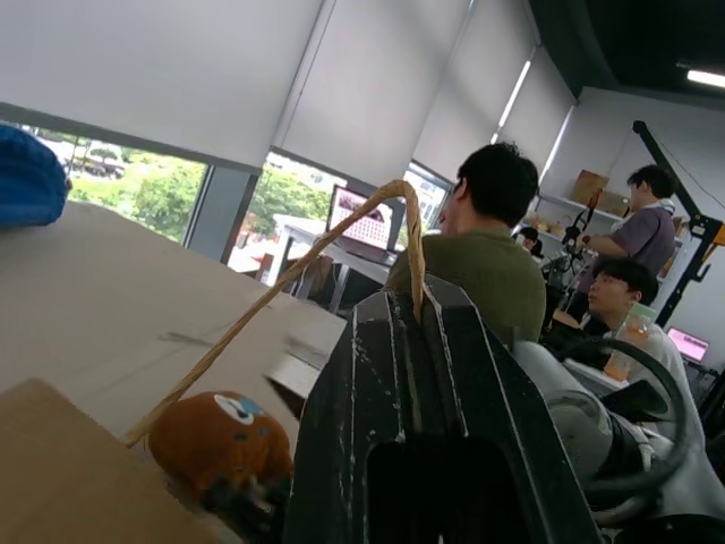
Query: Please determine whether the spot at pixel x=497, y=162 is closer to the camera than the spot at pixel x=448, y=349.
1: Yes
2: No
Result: 2
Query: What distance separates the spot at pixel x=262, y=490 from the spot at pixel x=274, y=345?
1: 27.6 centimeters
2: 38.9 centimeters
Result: 1
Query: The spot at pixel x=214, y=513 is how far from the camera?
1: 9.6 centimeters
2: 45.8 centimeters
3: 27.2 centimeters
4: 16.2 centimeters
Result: 3
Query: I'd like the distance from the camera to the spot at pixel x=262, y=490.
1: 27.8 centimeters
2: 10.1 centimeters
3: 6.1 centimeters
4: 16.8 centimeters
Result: 1
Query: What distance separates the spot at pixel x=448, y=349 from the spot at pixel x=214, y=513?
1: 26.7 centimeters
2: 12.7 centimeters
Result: 1
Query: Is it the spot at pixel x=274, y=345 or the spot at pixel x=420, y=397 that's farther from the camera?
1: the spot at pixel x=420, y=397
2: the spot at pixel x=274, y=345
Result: 2
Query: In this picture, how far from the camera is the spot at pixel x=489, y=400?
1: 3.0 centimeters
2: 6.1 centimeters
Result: 2
